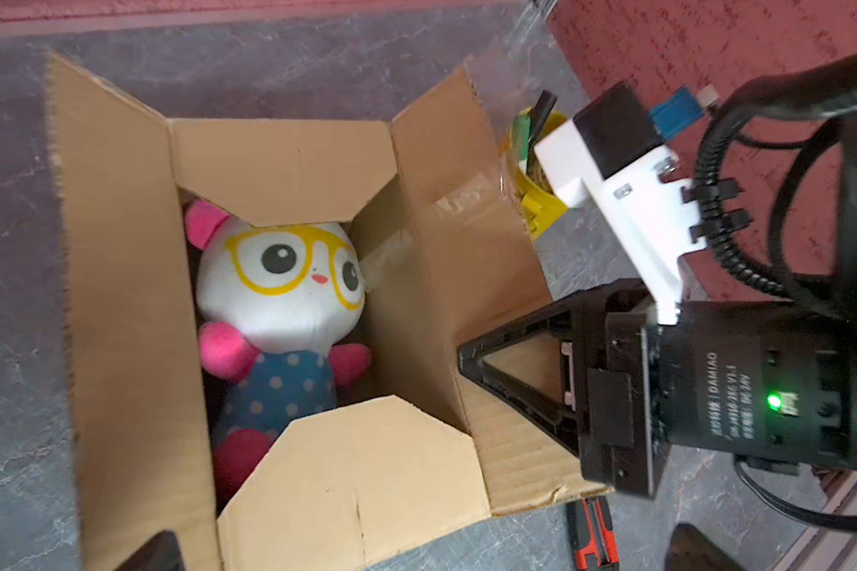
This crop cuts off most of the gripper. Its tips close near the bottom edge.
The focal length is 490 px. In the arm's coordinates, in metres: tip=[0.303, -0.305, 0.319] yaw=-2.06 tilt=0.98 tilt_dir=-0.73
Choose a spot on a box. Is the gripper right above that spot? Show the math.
Box: at (389, 471)
Where the gripper would land: (310, 550)
Offset right in the picture ≈ 0.033 m
Offset up in the picture ≈ 0.031 m
Picture right, in the arm's axes = (cos(yaw), sin(yaw)) = (cos(-2.06), sin(-2.06)) = (-0.470, -0.883)
Picture up, in the arm's axes = (-sin(yaw), cos(yaw)) = (0.883, -0.470)
Move = offset right * picture right + offset up * picture up = 0.033 * (-0.470, -0.883) + 0.031 * (0.883, -0.470) = (0.012, -0.044) m
New position = tip + move = (0.303, -0.305) + (0.012, -0.044) = (0.315, -0.349) m
Length of the move = sqrt(0.012^2 + (-0.044)^2) = 0.046 m
Lined up (within 0.02 m)? 0.046 >= 0.02, so no
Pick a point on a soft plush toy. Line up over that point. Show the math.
Soft plush toy: at (279, 282)
Where the gripper would land: (310, 550)
Offset right in the picture ≈ -0.026 m
Offset up in the picture ≈ 0.145 m
Picture right, in the arm's axes = (cos(yaw), sin(yaw)) = (cos(-2.06), sin(-2.06)) = (-0.470, -0.883)
Picture up, in the arm's axes = (-sin(yaw), cos(yaw)) = (0.883, -0.470)
Move = offset right * picture right + offset up * picture up = -0.026 * (-0.470, -0.883) + 0.145 * (0.883, -0.470) = (0.140, -0.045) m
New position = tip + move = (0.303, -0.305) + (0.140, -0.045) = (0.443, -0.350) m
Length of the move = sqrt(0.140^2 + (-0.045)^2) = 0.147 m
Already lined up (within 0.02 m)? 0.147 >= 0.02, so no
